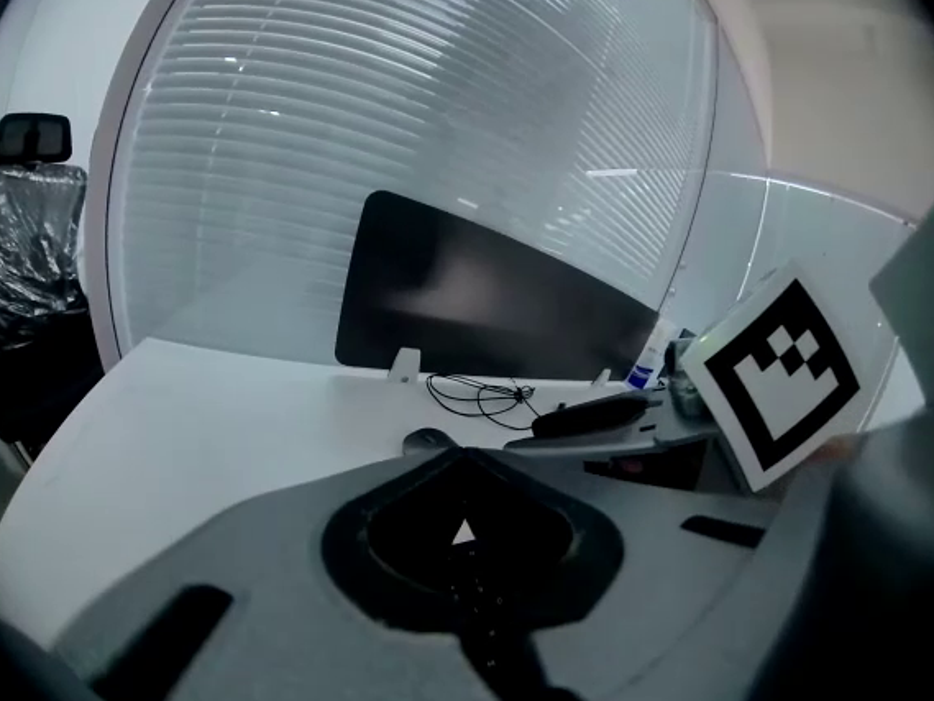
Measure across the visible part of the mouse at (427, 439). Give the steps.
True span ≈ 5.2 cm
Edge pixels: (402, 444), (448, 436)
Span in pixels = sqrt((448 - 402)^2 + (444 - 436)^2) = 47 px
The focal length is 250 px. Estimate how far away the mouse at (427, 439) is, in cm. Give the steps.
Depth = focal length * true span / span in pixels = 250 * 5.2 / 47 = 27.7 cm
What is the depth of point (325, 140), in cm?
23.9
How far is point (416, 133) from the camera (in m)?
0.276
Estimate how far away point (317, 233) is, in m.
0.280
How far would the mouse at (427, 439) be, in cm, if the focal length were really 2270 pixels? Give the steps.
Depth = focal length * true span / span in pixels = 2270 * 5.2 / 47 = 251.1 cm
